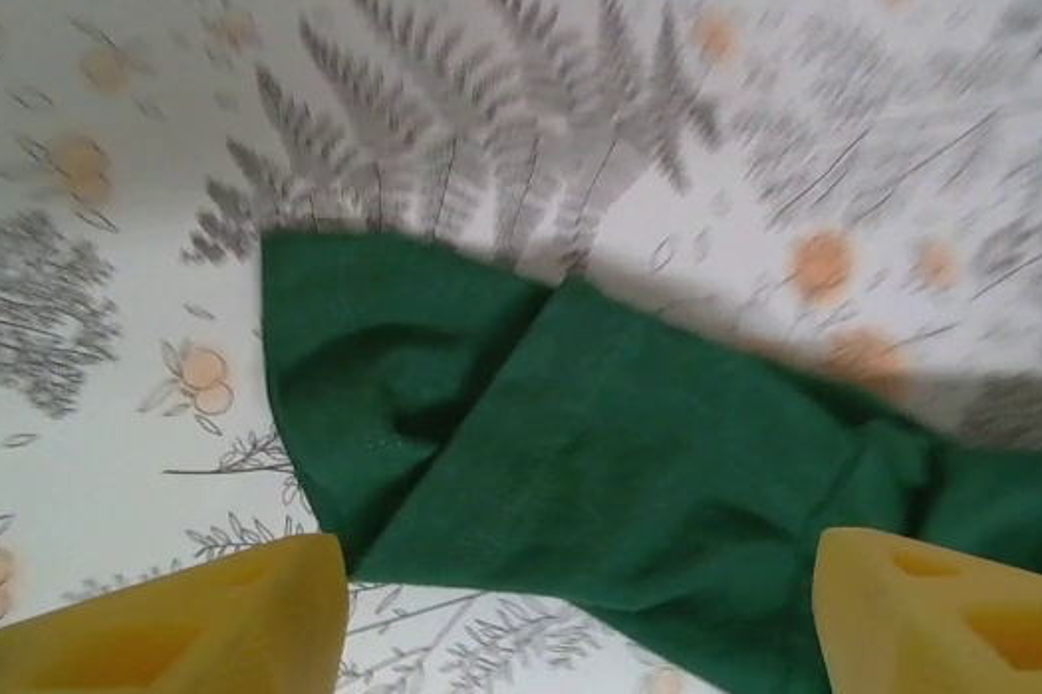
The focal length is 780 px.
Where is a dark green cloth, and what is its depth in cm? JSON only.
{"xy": [501, 431], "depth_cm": 19.7}
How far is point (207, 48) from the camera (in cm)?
20.1
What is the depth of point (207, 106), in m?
0.198
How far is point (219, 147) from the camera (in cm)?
19.8
